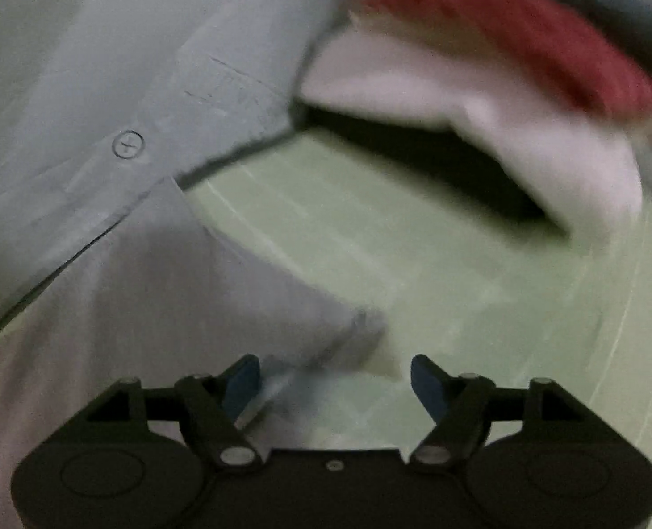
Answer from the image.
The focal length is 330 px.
<question>distance from the white folded cloth at (487, 116) to the button at (128, 143)? In cm, please. Round it.</question>
<answer>24</answer>
<question>distance from the surface at (190, 279) to the surface at (296, 435)? In cm, please. Round it.</question>
<answer>13</answer>
<question>distance from the surface at (523, 139) to the surface at (348, 139)? In cm, please. Round it.</question>
<answer>19</answer>
<question>distance from the surface at (612, 224) to the surface at (184, 464)? In cm, please. Round it.</question>
<answer>21</answer>
<question>Depth ordering question: the surface at (190, 279) in front of the white folded cloth at (487, 116) relative to the camera?</question>
<answer>no</answer>
<question>So how far away from us is the button at (128, 143) in this picture? In cm, please. Round it.</question>
<answer>21</answer>
<question>Let me know the depth of the surface at (184, 464). In cm, please. Round it.</question>
<answer>5</answer>
